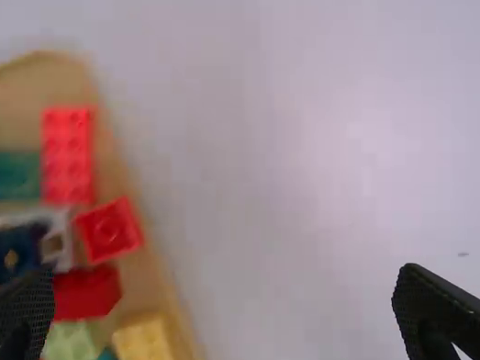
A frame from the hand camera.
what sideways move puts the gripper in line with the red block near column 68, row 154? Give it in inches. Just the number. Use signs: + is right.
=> -4
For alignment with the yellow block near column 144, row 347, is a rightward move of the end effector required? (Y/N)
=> N.
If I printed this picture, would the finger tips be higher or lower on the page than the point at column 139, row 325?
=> Higher.
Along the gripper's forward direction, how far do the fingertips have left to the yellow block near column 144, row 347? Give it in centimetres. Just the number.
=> 8
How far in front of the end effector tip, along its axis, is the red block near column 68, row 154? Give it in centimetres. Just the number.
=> 14
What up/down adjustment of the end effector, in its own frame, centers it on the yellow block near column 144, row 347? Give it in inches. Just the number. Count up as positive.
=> -5
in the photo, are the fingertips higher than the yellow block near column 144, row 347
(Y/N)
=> Y.
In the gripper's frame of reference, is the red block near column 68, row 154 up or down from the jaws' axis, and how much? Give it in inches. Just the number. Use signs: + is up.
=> -1
